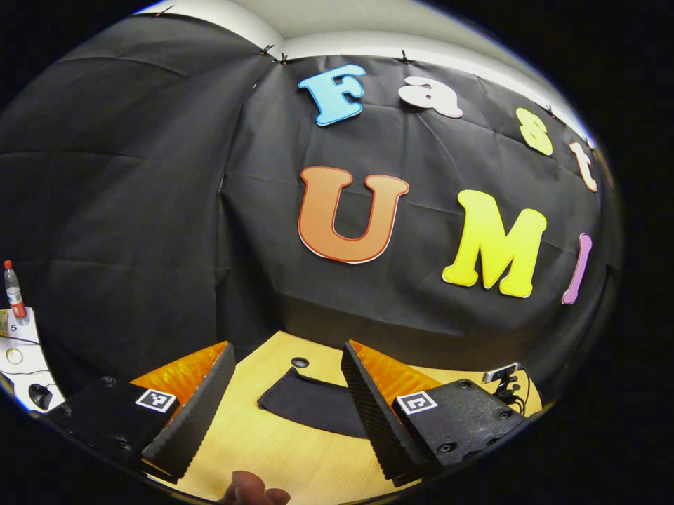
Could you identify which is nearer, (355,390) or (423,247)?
(355,390)

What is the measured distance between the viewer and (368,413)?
3.10 inches

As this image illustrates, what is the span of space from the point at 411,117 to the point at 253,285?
2.607ft

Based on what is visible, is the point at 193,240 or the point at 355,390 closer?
the point at 355,390

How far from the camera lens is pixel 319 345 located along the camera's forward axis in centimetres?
67.7

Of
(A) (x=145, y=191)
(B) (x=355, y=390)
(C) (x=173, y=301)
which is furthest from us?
(C) (x=173, y=301)

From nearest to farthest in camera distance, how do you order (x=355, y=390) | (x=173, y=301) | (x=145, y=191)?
(x=355, y=390) → (x=145, y=191) → (x=173, y=301)

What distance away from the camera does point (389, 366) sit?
0.106m

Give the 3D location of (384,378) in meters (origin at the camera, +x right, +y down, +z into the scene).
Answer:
(0.027, 0.069, 0.094)

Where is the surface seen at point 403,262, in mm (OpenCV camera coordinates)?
(173, 29, 565)

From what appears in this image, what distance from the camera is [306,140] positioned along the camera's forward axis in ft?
2.072

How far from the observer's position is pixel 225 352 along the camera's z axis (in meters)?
0.111

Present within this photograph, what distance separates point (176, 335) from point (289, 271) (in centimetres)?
45.9

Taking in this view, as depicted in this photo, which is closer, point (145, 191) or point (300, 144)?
point (145, 191)

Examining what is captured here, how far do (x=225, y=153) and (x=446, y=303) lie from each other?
2.724 ft

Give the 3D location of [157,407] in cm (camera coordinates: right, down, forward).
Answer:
(-6.0, 6.5, 4.2)

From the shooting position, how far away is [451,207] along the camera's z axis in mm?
543

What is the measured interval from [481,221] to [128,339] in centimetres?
109.3

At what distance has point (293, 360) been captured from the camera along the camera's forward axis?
556 millimetres

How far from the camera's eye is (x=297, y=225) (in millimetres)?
611

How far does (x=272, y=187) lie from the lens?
0.604 meters

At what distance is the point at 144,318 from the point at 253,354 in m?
0.360

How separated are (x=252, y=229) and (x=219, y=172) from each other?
0.804ft
